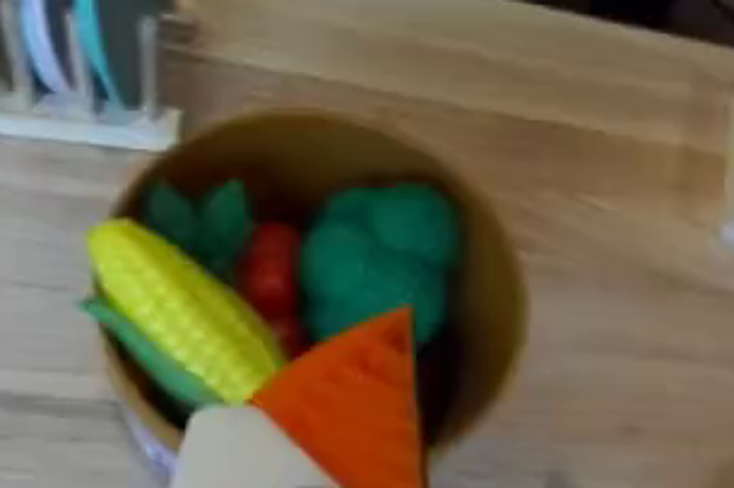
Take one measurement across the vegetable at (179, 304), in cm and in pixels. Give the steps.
True size ≈ 3.1 cm
Edges: (132, 351), (209, 275)
Size in the image = √((209 − 132)² + (351 − 275)²) = 108 px
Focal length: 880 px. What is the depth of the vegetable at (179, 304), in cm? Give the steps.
Distance = focal length × true size / size in the image = 880 × 3.1 / 108 = 25.3 cm
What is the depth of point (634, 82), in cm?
50.3
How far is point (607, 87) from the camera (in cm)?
49.6
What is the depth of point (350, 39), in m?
0.464
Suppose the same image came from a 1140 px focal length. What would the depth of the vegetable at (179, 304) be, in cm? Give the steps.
Distance = focal length × true size / size in the image = 1140 × 3.1 / 108 = 32.7 cm
